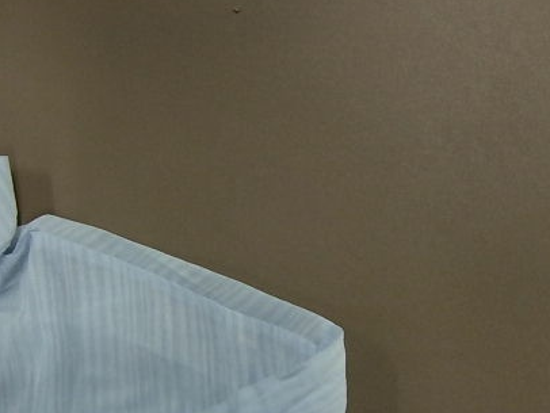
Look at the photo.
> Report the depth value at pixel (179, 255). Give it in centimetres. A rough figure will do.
about 29 cm
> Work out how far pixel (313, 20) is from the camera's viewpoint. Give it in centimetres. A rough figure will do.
about 30 cm
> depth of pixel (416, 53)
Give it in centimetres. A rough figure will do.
about 29 cm
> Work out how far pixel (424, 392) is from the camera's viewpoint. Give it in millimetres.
about 255 mm
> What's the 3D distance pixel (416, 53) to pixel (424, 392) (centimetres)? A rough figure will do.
about 15 cm
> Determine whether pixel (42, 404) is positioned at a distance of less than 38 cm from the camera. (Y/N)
Y
